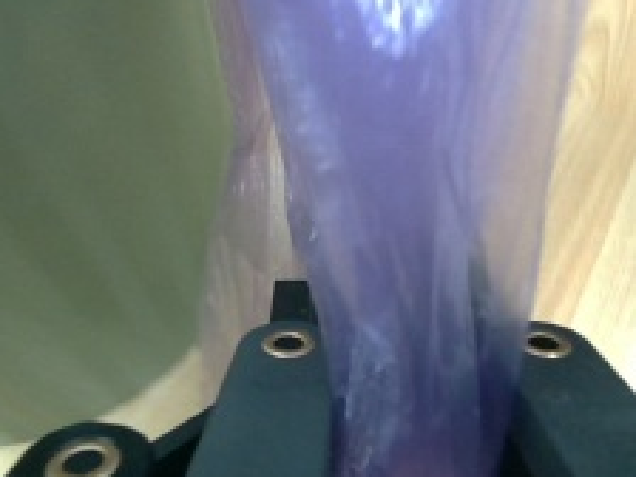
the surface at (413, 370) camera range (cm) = 7.9
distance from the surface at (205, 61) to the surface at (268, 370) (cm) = 12.0
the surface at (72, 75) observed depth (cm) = 13.1
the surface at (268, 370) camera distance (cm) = 7.1
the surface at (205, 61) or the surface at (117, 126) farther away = surface at (205, 61)
